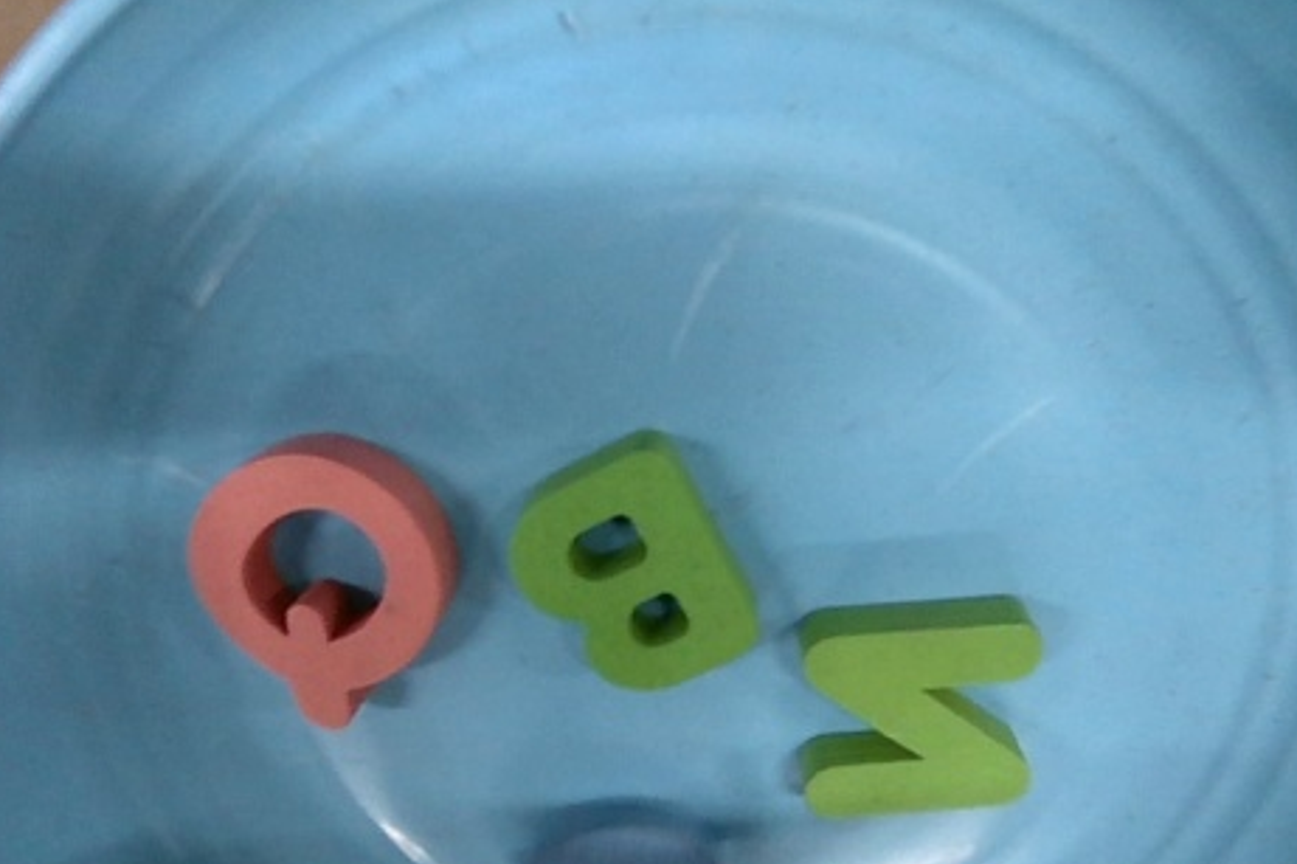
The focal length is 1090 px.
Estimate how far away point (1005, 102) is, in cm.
12.1
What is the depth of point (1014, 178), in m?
0.12
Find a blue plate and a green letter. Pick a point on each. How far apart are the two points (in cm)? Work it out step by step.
Blue plate: pixel (1039, 249), depth: about 12.9 cm
Green letter: pixel (620, 553), depth: about 14.1 cm
Offset across the image: about 6.2 cm
Depth offset = 14.1 - 12.9 = 1.2 cm
Distance = sqrt(offset across the image^2 + depth offset^2) = sqrt(6.2^2 + 1.2^2) = 6.3 cm
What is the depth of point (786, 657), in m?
0.15
